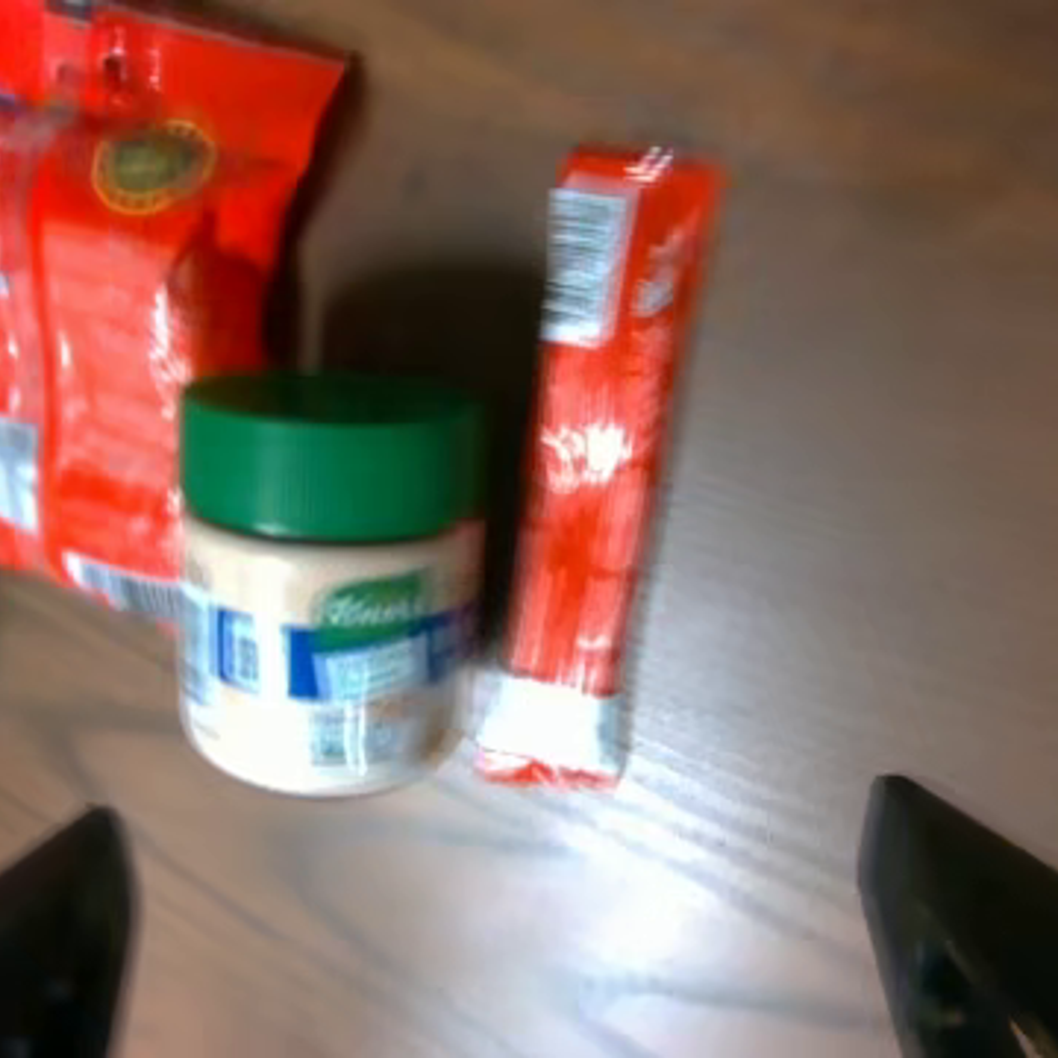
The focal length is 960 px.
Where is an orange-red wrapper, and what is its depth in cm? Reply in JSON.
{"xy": [633, 201], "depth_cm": 20.3}
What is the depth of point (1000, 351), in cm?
18.9
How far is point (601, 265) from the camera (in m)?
0.20
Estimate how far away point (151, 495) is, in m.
0.24
